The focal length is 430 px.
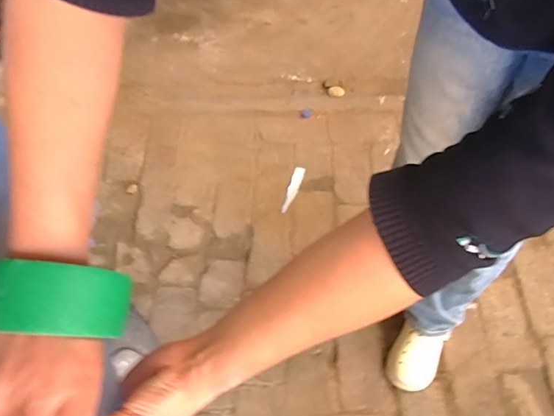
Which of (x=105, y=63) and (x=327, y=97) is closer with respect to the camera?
(x=105, y=63)

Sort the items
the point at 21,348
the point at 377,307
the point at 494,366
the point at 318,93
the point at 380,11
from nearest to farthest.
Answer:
the point at 21,348, the point at 377,307, the point at 494,366, the point at 318,93, the point at 380,11

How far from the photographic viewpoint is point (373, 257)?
0.313 metres

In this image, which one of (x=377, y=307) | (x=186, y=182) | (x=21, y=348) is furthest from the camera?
(x=186, y=182)

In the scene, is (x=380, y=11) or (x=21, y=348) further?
(x=380, y=11)

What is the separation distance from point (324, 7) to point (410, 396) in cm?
141.6

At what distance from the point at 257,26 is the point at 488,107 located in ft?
3.948

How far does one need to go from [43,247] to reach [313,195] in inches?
40.47

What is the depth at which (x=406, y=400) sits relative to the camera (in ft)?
3.303

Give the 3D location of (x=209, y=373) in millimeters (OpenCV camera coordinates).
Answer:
(-55, 135, 358)

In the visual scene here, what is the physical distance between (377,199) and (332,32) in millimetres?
1473

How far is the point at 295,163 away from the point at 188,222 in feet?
1.242

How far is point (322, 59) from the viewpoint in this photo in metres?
1.536

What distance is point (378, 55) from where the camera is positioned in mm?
1537

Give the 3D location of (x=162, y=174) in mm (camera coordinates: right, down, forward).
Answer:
(-354, -107, 1338)

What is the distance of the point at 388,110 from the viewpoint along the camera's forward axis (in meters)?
1.420

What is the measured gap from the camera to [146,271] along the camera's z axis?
1.190 metres

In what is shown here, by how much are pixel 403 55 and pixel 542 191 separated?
1.450m

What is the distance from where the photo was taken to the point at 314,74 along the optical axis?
149.9cm

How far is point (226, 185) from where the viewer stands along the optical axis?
4.318 ft

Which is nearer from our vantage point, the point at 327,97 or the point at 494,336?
the point at 494,336

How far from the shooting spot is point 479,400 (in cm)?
101.4

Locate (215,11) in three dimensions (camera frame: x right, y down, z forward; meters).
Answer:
(-0.231, -0.749, 1.598)
